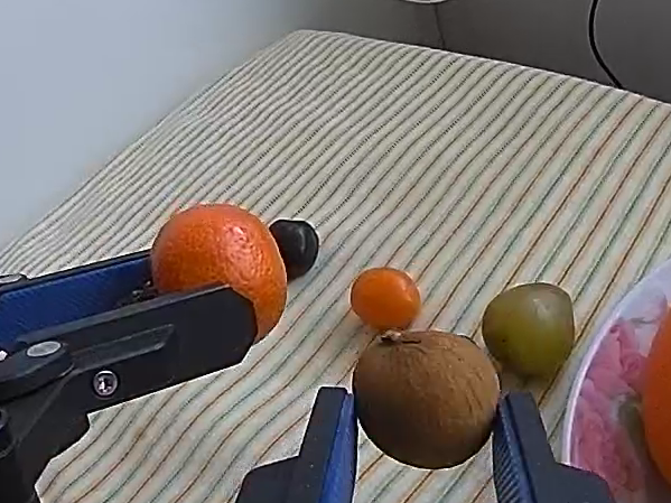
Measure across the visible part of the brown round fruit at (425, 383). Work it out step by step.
True span ≈ 2.5 cm
Edge pixels: (418, 330), (437, 469)
Span in the image = √((437 − 418)² + (469 − 330)²) = 140 px
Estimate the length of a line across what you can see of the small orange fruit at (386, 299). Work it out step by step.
True span ≈ 2.8 cm
Edge pixels: (350, 304), (420, 296)
Span in the image = √((420 − 350)² + (304 − 296)²) = 70 px
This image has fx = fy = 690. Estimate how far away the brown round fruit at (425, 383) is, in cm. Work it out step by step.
Distance = focal length × true span ÷ span in the image = 690 × 2.5 ÷ 140 = 12.3 cm
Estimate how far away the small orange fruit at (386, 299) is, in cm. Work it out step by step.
Distance = focal length × true span ÷ span in the image = 690 × 2.8 ÷ 70 = 27.6 cm
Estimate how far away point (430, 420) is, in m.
0.113
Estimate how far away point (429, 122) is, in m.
0.369
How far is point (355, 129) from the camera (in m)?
0.381
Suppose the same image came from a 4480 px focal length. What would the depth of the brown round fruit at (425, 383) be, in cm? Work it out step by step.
Distance = focal length × true span ÷ span in the image = 4480 × 2.5 ÷ 140 = 80.0 cm
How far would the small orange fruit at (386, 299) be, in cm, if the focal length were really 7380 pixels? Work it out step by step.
Distance = focal length × true span ÷ span in the image = 7380 × 2.8 ÷ 70 = 295.2 cm
